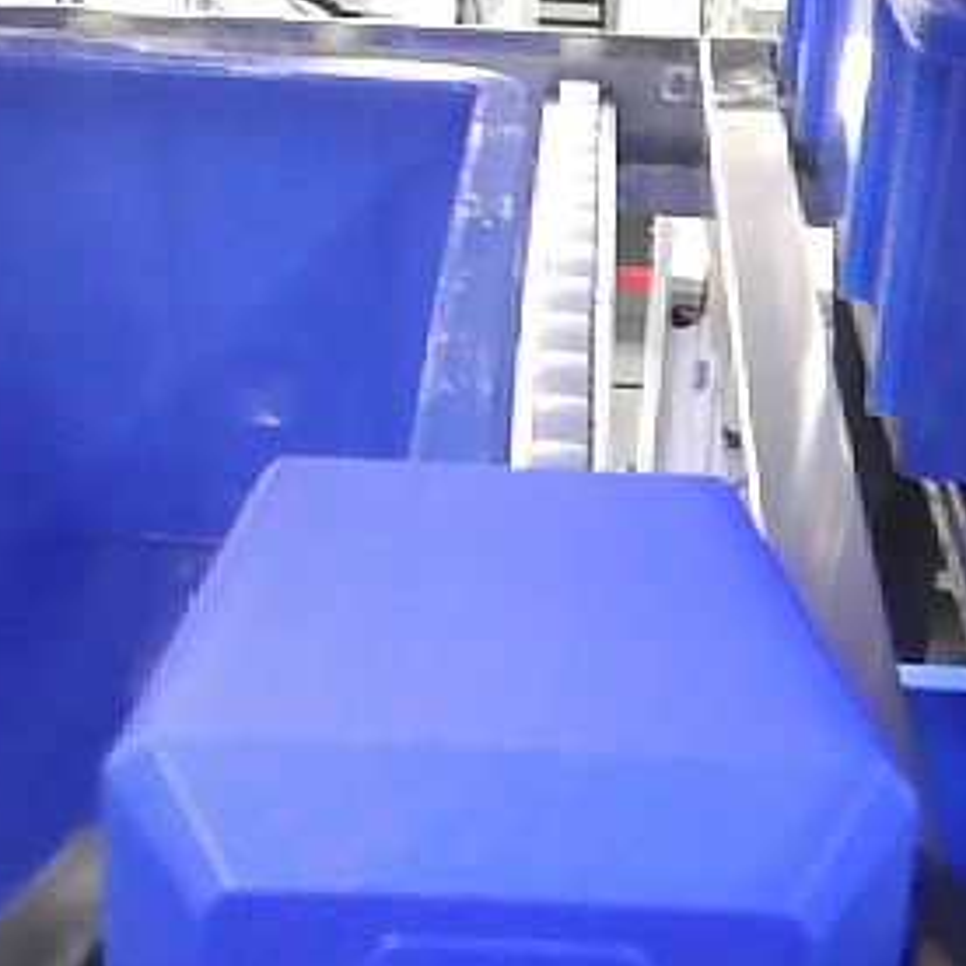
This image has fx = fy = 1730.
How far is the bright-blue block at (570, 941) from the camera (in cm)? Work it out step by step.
Real size ≈ 4.3 cm
Edges: (106, 941), (908, 941)
Size in pixels = 908 - 106 = 802 px
Depth = focal length × real size / size in pixels = 1730 × 4.3 / 802 = 9.3 cm
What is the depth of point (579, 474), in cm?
15.0
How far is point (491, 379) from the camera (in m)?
0.38
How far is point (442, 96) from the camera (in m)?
0.52
